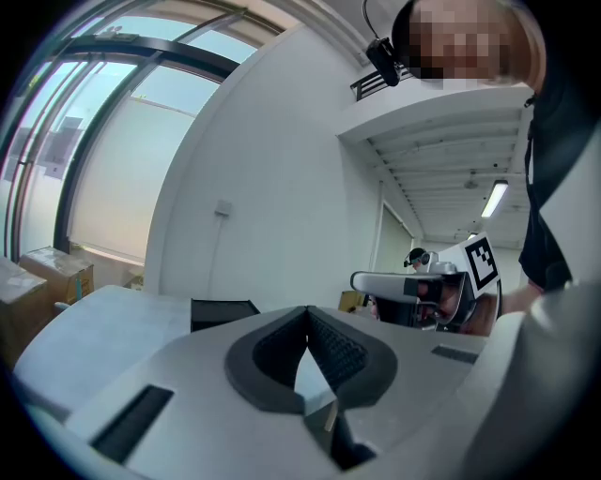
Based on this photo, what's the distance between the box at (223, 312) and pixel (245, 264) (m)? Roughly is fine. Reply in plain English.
A string stretched from the box at (223, 312) to pixel (245, 264) would measure 0.45 meters.
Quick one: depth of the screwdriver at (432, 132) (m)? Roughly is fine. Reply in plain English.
I don't see a screwdriver.
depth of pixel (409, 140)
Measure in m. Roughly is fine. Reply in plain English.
The distance from the camera to pixel (409, 140) is 1.31 meters.
